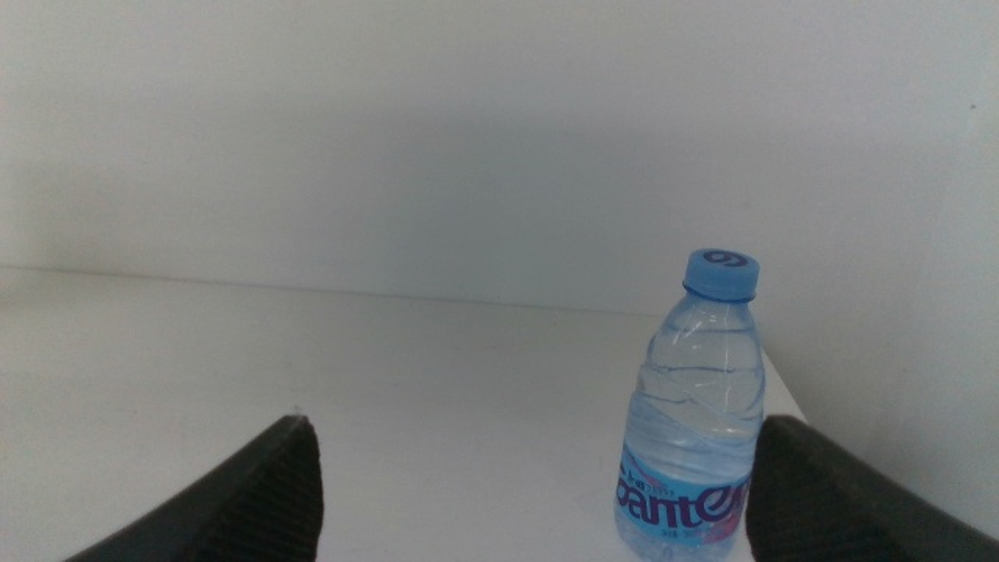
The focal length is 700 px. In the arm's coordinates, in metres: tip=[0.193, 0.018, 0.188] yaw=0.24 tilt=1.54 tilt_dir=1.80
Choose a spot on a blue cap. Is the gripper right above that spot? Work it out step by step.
Blue cap: pixel (723, 270)
Spot straight below the gripper: below the image
Gap right in the image ≈ 0.096 m
Gap up in the image ≈ 0.193 m
Image right, in the arm's axes = (cos(yaw), sin(yaw)) = (cos(0.24), sin(0.24)) = (0.971, 0.238)
Image up, in the arm's axes = (-sin(yaw), cos(yaw)) = (-0.238, 0.971)
Move = gap right × image right + gap up × image up = 0.096 × (0.971, 0.238) + 0.193 × (-0.238, 0.971) = (0.047, 0.210) m
Target = tip + move = (0.193, 0.018) + (0.047, 0.210) = (0.240, 0.228) m
Distance to move = √(0.047² + 0.210²) = 0.215 m
Lined up (within 0.02 m)? 0.215 ≥ 0.02, so no
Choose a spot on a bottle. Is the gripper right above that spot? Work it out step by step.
Bottle: pixel (695, 408)
Spot straight below the gripper: below the image
Gap right in the image ≈ 0.094 m
Gap up in the image ≈ 0.184 m
Image right, in the arm's axes = (cos(yaw), sin(yaw)) = (cos(0.24), sin(0.24)) = (0.971, 0.238)
Image up, in the arm's axes = (-sin(yaw), cos(yaw)) = (-0.238, 0.971)
Move = gap right × image right + gap up × image up = 0.094 × (0.971, 0.238) + 0.184 × (-0.238, 0.971) = (0.047, 0.201) m
Target = tip + move = (0.193, 0.018) + (0.047, 0.201) = (0.240, 0.219) m
Distance to move = √(0.047² + 0.201²) = 0.206 m
Lined up (within 0.02 m)? 0.206 ≥ 0.02, so no
